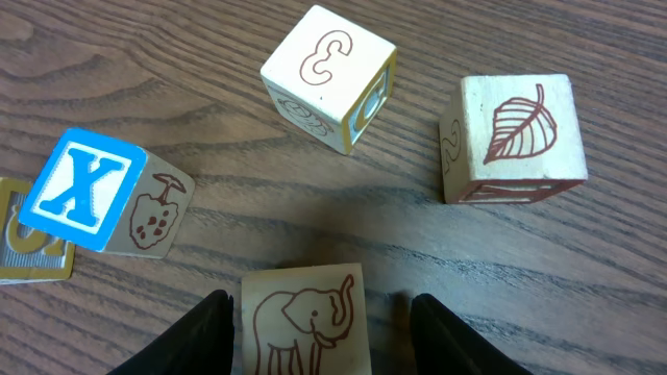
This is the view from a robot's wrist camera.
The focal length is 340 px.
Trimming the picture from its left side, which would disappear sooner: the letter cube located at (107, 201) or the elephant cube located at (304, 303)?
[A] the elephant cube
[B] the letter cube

B

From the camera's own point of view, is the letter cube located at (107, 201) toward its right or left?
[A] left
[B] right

A

